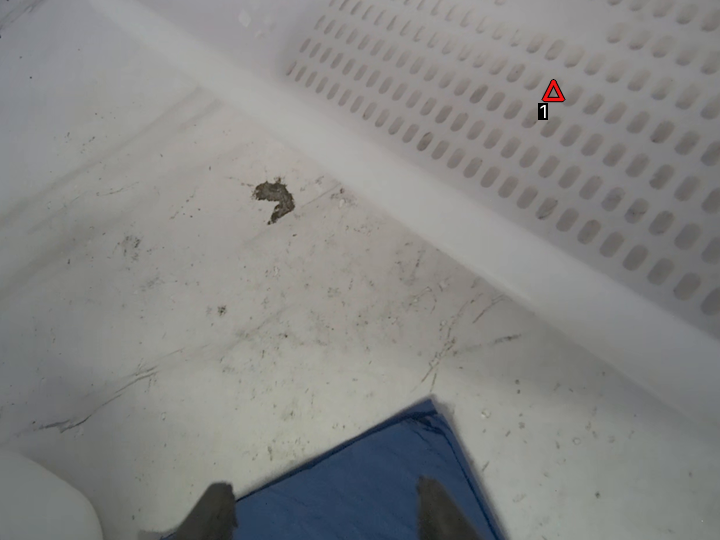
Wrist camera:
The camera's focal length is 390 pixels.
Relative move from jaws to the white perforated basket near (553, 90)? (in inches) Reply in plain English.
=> 4.5 inches to the right, 3.0 inches up and 5.5 inches forward to get there.
